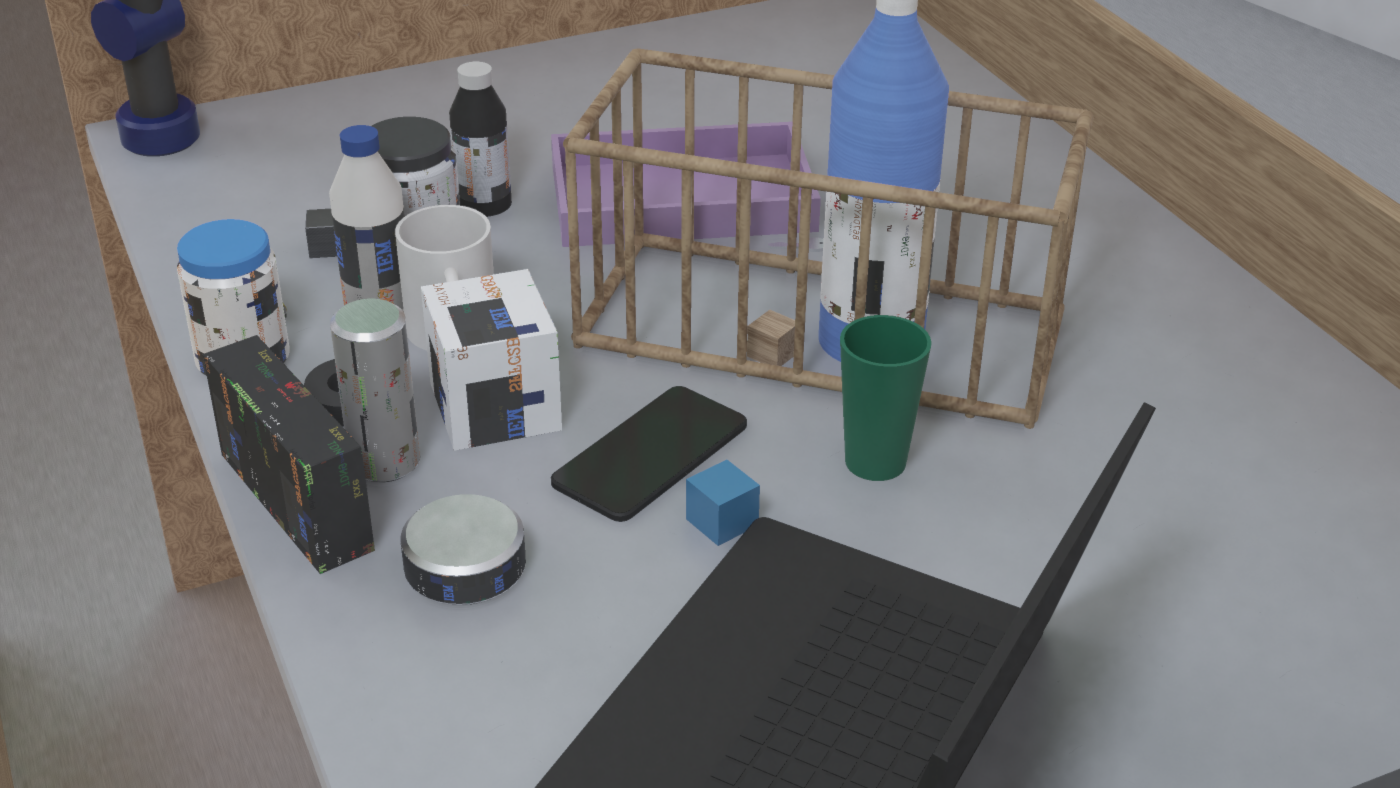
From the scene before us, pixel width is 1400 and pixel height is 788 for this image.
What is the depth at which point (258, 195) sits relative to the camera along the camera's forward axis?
66.23 inches

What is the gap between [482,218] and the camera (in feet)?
4.810

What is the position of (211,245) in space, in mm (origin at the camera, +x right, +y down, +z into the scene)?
(-378, -115, 1394)

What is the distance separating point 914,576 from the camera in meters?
1.243

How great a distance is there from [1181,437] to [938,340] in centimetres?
21.8

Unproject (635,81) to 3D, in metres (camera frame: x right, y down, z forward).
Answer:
(-0.054, -0.263, 1.513)

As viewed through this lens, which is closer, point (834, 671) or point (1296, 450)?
point (834, 671)

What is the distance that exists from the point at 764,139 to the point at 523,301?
17.70 inches

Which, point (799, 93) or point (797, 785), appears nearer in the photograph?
point (797, 785)

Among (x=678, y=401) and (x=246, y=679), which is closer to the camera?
(x=678, y=401)

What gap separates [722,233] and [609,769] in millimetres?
649

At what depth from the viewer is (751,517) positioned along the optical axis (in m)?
1.294

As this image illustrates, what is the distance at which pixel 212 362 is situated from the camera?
130.0cm

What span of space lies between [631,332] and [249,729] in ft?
2.630

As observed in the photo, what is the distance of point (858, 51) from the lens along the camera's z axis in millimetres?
1337

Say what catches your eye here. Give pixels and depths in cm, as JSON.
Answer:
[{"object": "key", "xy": [813, 245], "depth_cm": 161.1}]

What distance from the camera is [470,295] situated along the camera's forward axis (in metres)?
1.376

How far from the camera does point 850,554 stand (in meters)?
1.261
